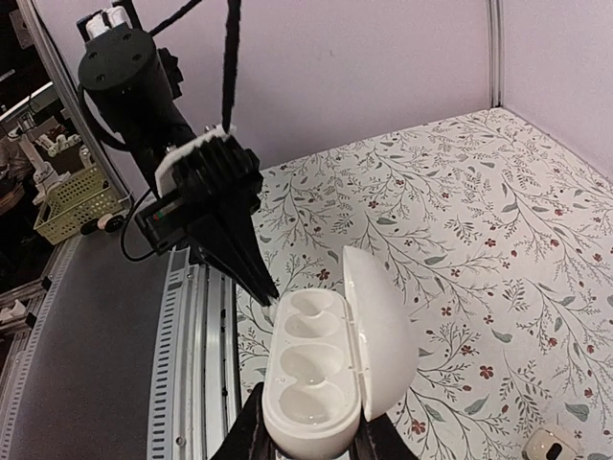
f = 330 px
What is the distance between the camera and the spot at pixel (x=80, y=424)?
approximately 13.4 in

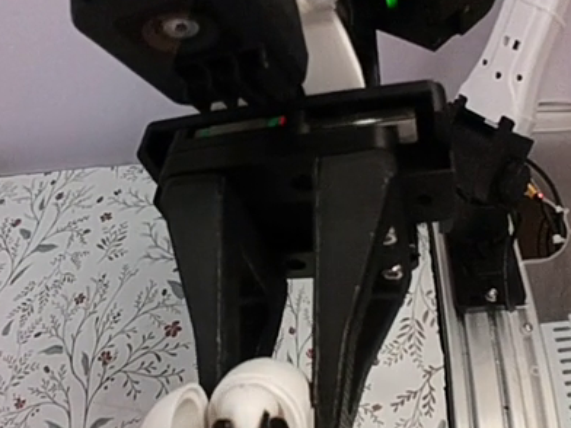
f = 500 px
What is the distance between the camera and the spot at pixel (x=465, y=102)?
approximately 15.5 in

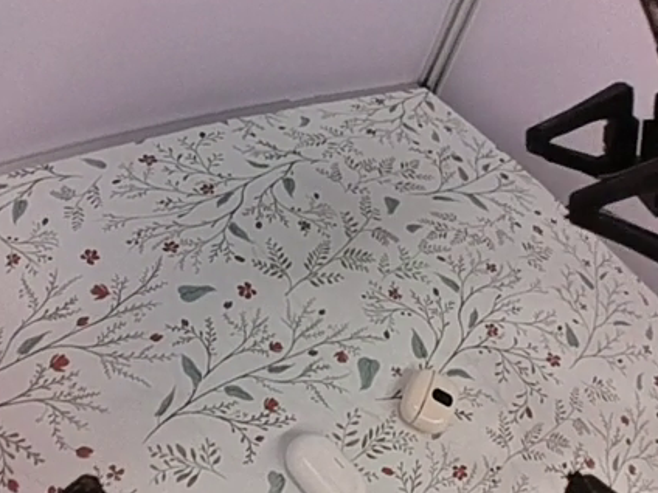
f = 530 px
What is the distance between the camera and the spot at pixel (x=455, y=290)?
approximately 20.9 in

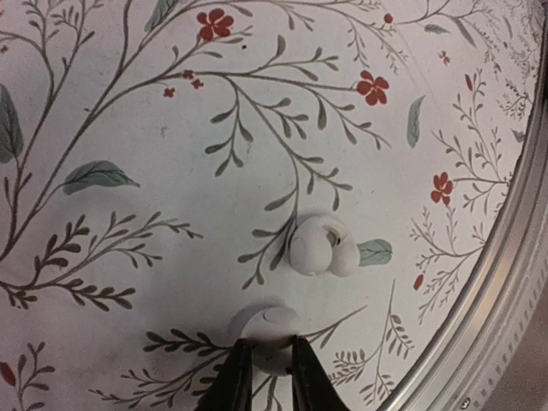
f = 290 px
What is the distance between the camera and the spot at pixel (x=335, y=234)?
approximately 4.3 in

